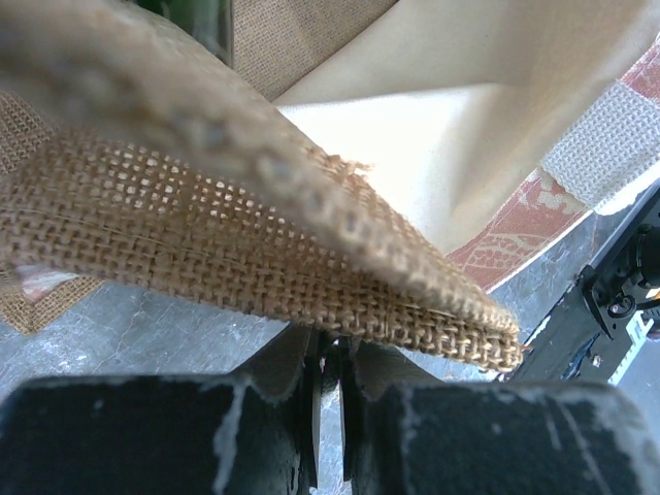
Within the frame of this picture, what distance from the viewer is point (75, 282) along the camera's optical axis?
0.644 feet

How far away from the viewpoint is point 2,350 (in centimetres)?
18.6

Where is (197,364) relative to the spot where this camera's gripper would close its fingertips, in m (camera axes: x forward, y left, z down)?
(0.077, 0.077, 0.047)

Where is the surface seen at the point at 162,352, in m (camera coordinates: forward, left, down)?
(0.217, 0.096, 0.057)

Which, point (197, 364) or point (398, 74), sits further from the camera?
point (398, 74)

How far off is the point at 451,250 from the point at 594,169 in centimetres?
6.1

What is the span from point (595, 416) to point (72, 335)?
227mm

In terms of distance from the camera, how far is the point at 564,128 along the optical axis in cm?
15.2

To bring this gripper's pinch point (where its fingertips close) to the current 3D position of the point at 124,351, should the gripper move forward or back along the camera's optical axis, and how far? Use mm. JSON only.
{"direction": "forward", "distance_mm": 59}

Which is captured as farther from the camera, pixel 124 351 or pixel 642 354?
pixel 642 354

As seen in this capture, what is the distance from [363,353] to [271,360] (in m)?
0.022

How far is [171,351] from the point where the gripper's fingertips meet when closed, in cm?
11.9

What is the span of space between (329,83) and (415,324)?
210 millimetres

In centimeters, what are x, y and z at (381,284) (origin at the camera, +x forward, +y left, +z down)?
(7.5, -0.8, 0.7)

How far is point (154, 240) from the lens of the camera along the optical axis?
74 millimetres

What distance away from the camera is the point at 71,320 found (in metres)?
0.198

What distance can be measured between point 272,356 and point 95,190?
0.050m

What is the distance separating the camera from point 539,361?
358 millimetres

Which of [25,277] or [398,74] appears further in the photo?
[398,74]

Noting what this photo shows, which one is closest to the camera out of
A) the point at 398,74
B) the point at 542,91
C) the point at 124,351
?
the point at 542,91

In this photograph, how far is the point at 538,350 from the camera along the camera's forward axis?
358 millimetres

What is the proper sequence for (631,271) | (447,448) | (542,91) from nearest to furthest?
(447,448), (542,91), (631,271)

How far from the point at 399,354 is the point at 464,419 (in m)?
0.065

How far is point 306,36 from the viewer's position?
0.256 m

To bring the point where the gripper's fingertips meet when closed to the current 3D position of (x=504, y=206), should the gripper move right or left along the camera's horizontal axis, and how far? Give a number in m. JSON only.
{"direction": "right", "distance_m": 0.071}

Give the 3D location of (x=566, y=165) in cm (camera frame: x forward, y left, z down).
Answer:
(15.2, -8.7, -3.1)

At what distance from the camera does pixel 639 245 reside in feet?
1.339
